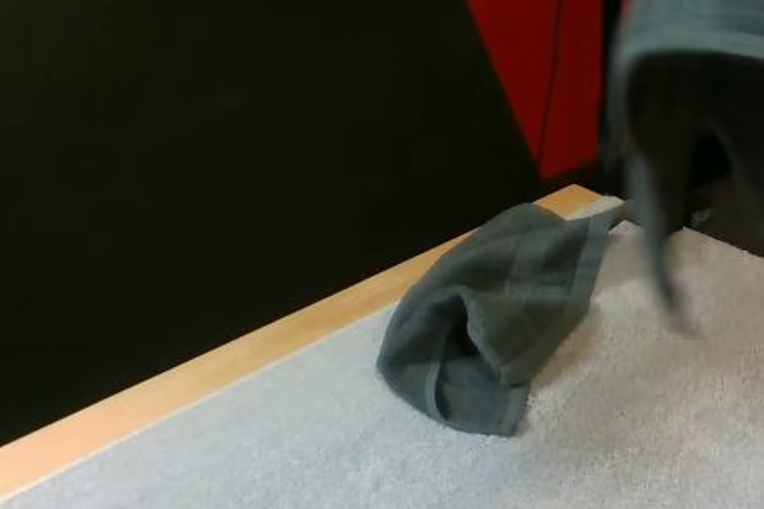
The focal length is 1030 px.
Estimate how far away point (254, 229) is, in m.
1.18
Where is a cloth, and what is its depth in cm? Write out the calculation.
Pixel: (469, 339)
Edge pixels: (439, 260), (565, 336)
Size in pixels = sqrt((565 - 439)^2 + (336 - 260)^2) = 147 px
True size ≈ 10.9 cm
Distance from the camera = focal length * true size / size in pixels = 1030 * 10.9 / 147 = 76.4 cm
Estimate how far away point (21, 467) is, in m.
0.54
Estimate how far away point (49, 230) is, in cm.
103.0
